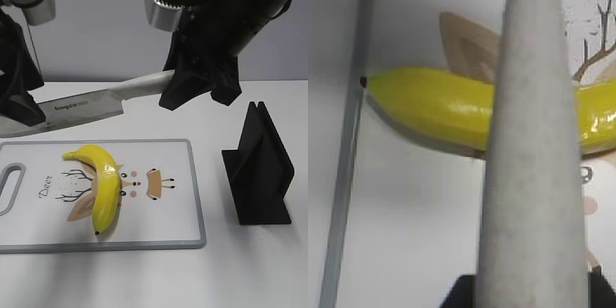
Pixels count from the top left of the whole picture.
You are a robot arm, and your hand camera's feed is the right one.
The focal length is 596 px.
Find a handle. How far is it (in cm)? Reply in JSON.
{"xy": [533, 173], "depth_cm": 10.1}
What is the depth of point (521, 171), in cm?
10.1
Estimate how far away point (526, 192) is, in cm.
9.9
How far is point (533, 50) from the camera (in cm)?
11.6
